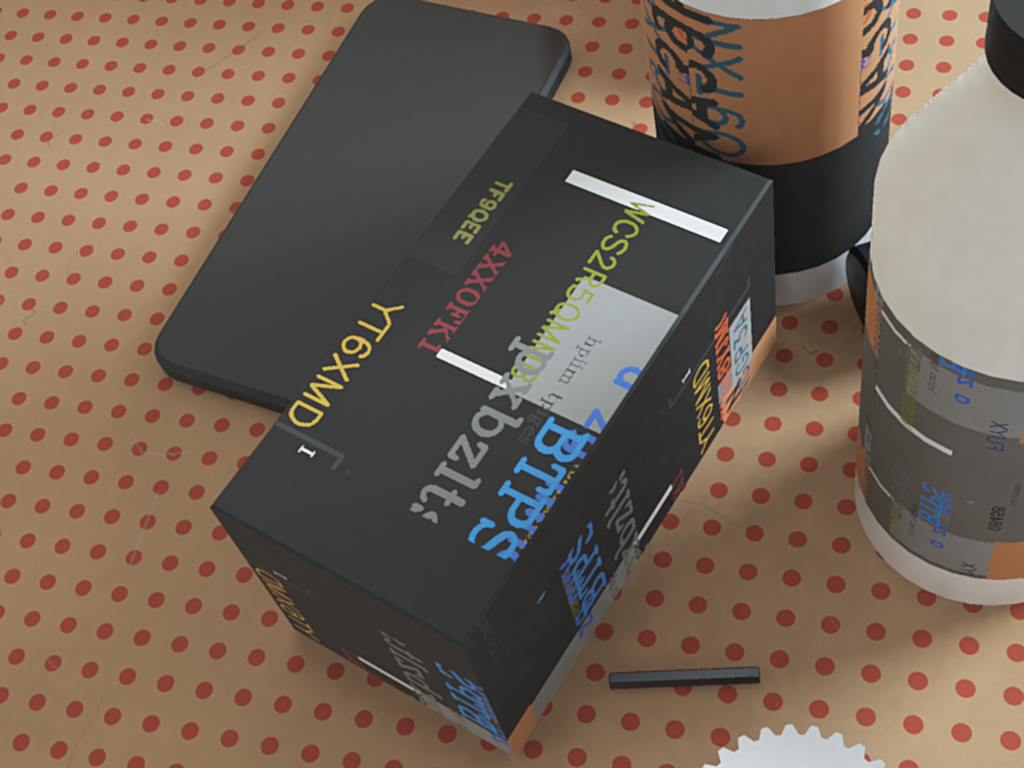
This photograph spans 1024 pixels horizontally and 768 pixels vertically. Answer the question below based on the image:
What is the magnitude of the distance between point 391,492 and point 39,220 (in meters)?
0.217

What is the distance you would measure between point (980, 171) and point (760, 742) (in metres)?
0.144

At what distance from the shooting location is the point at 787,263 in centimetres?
41.6

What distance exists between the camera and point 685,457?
39.7 cm

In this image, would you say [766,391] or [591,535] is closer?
[591,535]

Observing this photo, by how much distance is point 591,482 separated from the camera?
0.343 m

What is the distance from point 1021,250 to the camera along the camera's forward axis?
270 millimetres

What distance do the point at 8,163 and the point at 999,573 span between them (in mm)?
343

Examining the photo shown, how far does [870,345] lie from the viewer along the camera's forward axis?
32.9cm

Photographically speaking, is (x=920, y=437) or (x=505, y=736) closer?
(x=920, y=437)

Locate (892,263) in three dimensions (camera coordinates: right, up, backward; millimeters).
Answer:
(73, 23, -293)

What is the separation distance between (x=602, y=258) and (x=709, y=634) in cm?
9.9

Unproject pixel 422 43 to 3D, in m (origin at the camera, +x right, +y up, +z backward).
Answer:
(-0.029, 0.111, -0.499)

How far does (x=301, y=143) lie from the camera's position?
0.484 meters

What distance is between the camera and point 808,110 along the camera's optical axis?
1.201ft

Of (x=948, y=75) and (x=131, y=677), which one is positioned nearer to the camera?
(x=131, y=677)

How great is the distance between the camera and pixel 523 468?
0.336 m
